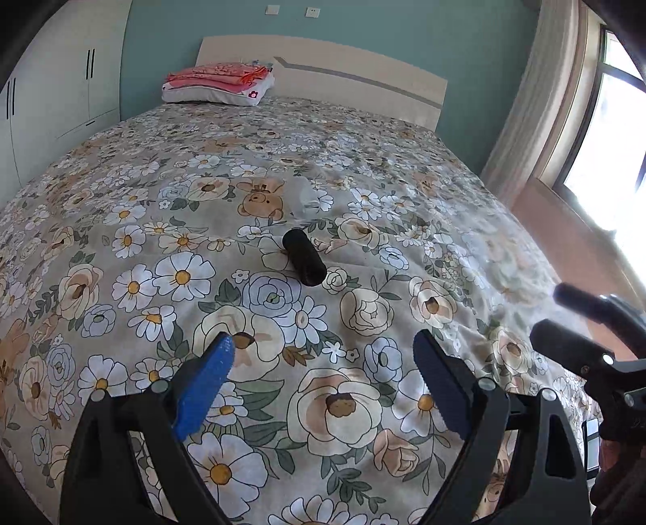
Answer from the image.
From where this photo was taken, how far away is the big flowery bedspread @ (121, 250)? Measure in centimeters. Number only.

24.8

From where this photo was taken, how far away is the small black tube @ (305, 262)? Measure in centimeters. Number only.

27.3

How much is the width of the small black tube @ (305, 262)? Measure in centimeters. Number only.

3.3

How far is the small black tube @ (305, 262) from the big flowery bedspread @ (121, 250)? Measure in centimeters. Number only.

25.4

